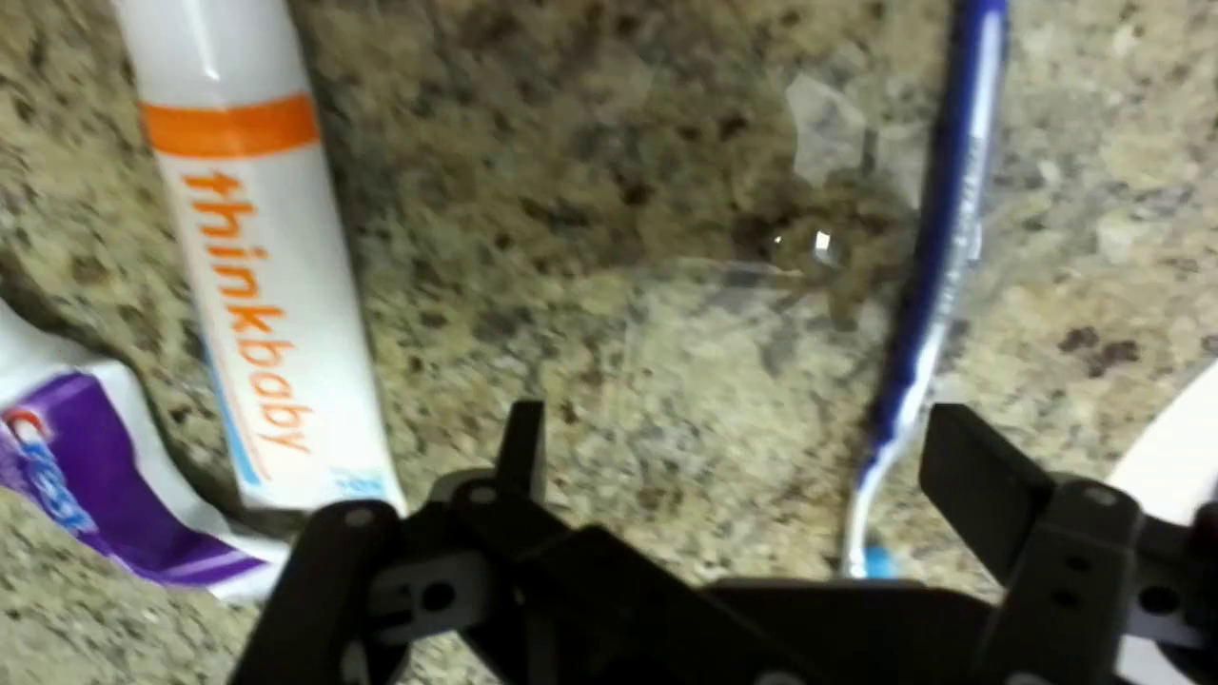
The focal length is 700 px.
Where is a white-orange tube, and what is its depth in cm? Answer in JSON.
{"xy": [256, 285], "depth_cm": 17.6}
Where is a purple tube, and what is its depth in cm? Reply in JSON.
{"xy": [105, 475], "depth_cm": 21.2}
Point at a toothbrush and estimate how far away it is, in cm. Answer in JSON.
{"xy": [936, 277], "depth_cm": 17.7}
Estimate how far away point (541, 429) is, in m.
0.14
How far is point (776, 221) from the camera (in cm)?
18.2
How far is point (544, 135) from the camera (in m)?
0.18
